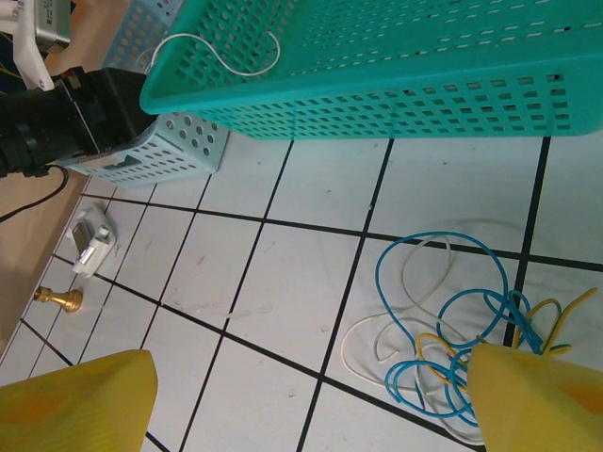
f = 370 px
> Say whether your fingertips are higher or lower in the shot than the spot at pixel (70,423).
Higher.
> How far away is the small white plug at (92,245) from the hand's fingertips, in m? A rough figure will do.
0.43 meters.
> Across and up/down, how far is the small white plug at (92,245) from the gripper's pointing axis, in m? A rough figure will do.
Left by 0.25 meters, down by 0.14 meters.
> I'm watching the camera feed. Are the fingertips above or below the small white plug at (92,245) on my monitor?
Below.
